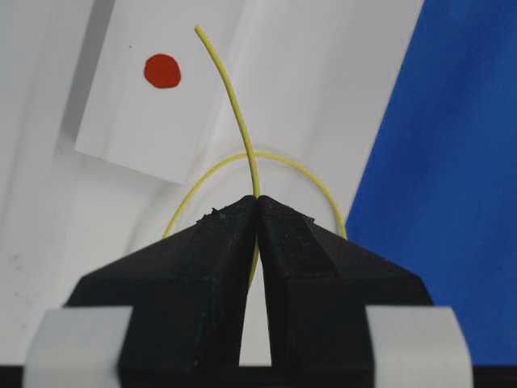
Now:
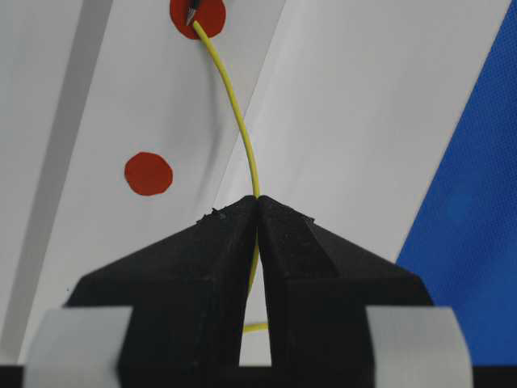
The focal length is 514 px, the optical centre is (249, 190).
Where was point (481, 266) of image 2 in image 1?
[476, 70]
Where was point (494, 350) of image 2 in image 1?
[493, 153]
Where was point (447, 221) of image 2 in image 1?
[444, 26]
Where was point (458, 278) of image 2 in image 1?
[456, 81]
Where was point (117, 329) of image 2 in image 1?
on the gripper
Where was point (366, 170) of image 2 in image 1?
out of view
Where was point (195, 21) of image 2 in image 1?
out of view
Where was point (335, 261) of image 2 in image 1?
on the gripper
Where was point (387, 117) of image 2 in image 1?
out of view
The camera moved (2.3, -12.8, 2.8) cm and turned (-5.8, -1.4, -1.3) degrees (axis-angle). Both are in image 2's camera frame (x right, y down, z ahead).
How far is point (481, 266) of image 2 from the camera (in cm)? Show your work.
Same point in image 1: (476, 70)
Lens distortion: small
With the camera's turn undone = (476, 70) rotated by (5.8, 1.4, 1.3) degrees = (502, 17)
Disparity in y = 17 - 266 = -249 px
Pixels from centre = 17 - 190 = -173 px
Depth = (focal length * move down - pixels from centre * move ahead) / disparity = (514 * (-12.8) - (-173) * 2.8) / (-249) = (-6579.2 - (-484.4)) / (-249) = -6094.8 / (-249) = 24.5 cm
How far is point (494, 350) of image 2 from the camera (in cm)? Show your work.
Same point in image 1: (493, 153)
Lens distortion: small
With the camera's turn undone = (493, 153) rotated by (5.8, 1.4, 1.3) degrees = (513, 105)
Disparity in y = 105 - 350 = -245 px
Pixels from centre = 105 - 190 = -85 px
Depth = (focal length * move down - pixels from centre * move ahead) / disparity = (514 * (-12.8) - (-85) * 2.8) / (-245) = (-6579.2 - (-238)) / (-245) = -6341.2 / (-245) = 25.9 cm
